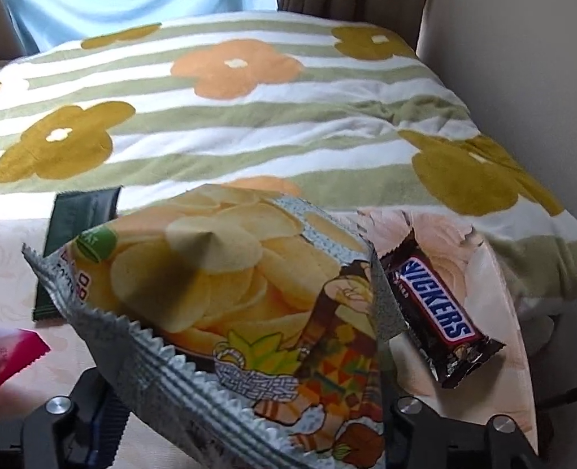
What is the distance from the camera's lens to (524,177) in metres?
0.43

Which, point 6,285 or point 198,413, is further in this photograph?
point 6,285

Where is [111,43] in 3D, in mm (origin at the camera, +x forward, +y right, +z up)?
(779, -473, 551)

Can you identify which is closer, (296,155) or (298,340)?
(298,340)

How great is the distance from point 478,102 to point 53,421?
100.9 centimetres

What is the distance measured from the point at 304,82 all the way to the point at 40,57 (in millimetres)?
823

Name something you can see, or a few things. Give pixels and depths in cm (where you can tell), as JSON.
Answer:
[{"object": "flowered striped blanket", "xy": [230, 127], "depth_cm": 56.1}, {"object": "wall", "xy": [558, 31]}, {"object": "grey chip bag", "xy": [230, 315], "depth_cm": 7.4}]

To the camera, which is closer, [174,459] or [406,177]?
[174,459]

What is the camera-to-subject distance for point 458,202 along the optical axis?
0.40m

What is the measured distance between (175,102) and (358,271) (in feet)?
2.03

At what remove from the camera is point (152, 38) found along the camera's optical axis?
0.78 m

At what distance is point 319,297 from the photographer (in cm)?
8.0

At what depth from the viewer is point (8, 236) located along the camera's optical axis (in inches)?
6.99

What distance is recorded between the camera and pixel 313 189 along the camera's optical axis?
39.8 centimetres

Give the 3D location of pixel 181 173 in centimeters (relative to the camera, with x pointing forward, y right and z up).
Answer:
(47.9, -15.3, 8.9)

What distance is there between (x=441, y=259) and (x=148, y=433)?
173 mm

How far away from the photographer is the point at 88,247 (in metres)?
0.07

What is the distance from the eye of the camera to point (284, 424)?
6.3 cm
